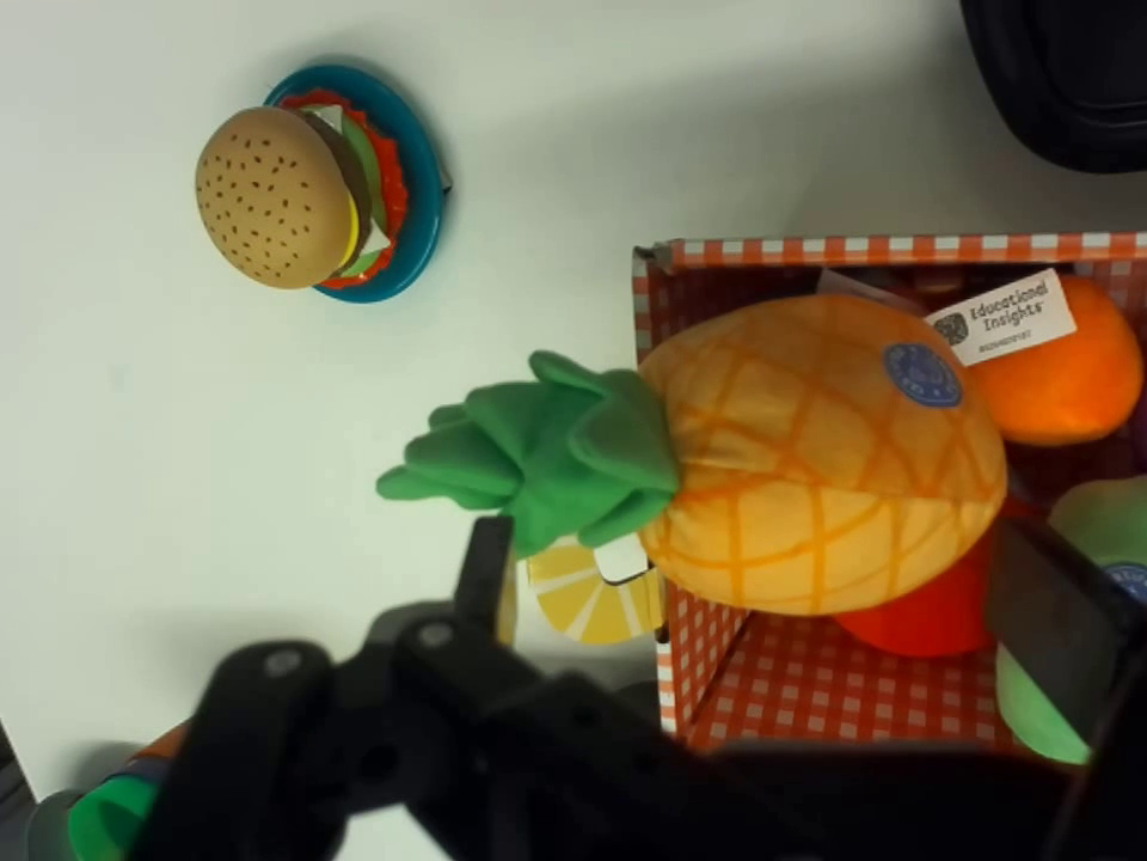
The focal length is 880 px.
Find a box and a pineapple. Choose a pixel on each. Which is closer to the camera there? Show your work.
Box: at (884, 250), depth ≈ 22.2 cm
Pineapple: at (825, 443), depth ≈ 19.7 cm
Depths: 19.7 < 22.2
Closer to the camera: pineapple
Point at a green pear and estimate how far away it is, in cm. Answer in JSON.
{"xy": [1135, 550], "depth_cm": 25.8}
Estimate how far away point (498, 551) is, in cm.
14.1
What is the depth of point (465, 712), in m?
0.10
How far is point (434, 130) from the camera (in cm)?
35.5
